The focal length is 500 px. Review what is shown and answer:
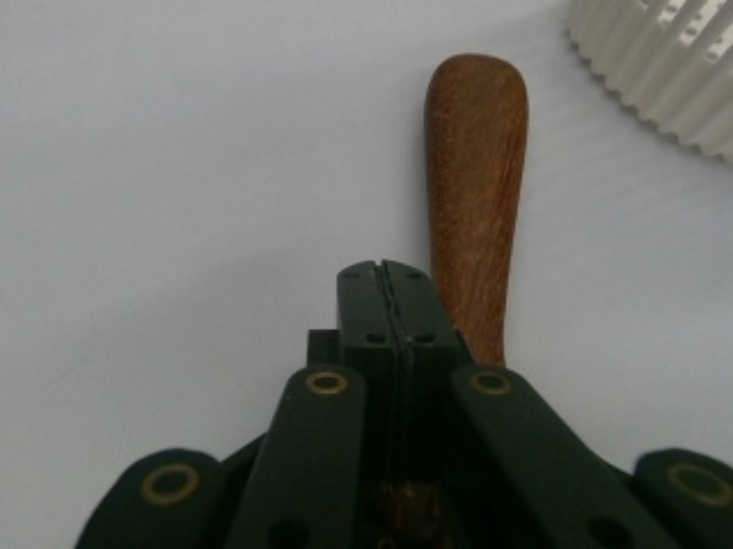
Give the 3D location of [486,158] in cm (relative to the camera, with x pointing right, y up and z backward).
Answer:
(3.3, 3.2, -14.2)

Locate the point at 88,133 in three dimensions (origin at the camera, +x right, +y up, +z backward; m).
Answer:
(-0.092, 0.047, -0.157)

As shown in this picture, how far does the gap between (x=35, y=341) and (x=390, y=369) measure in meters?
0.109

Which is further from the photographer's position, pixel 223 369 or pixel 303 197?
pixel 303 197

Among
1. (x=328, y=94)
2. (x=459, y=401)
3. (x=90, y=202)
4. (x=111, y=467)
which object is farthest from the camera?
(x=328, y=94)

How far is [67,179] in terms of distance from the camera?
15.0 centimetres

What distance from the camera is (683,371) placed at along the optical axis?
138 mm

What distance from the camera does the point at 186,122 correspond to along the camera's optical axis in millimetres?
161

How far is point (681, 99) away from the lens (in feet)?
0.500

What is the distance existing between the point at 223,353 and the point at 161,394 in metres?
0.019

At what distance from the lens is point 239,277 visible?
0.463ft

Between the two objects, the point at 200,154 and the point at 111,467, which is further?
the point at 200,154

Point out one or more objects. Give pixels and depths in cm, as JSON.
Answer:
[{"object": "brush handle", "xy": [477, 138], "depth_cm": 14.4}]

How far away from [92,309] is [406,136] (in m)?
0.109

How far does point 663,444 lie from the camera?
5.13 inches

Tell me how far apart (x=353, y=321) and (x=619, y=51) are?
0.135m

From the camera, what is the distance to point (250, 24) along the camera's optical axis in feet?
0.589

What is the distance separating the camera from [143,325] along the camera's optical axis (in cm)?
13.4
